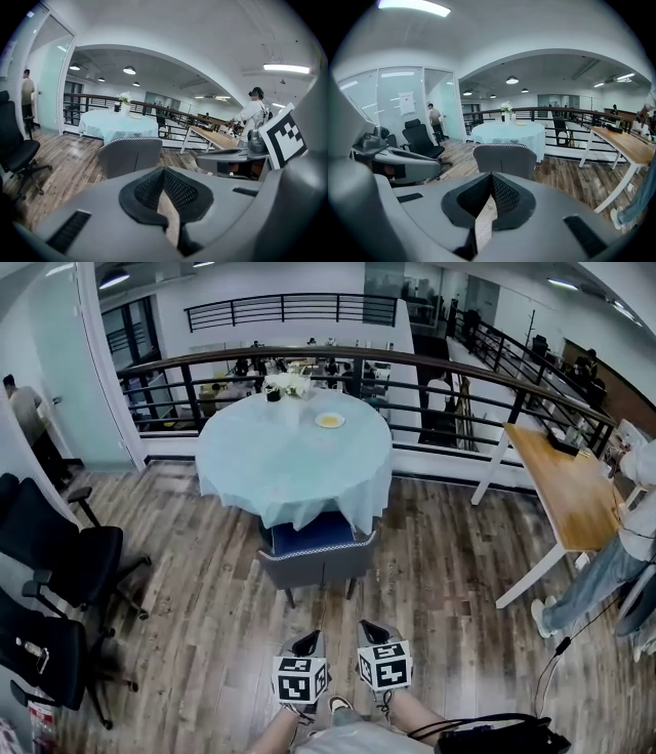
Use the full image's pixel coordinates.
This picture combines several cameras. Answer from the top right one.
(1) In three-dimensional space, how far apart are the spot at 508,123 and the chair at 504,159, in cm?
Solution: 77.5
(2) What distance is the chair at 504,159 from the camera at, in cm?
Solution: 40.2
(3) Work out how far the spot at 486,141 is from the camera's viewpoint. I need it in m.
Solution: 0.715
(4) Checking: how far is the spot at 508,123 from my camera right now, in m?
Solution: 1.103
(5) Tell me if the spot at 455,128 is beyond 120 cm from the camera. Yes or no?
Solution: Yes
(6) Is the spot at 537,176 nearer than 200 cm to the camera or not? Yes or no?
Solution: Yes
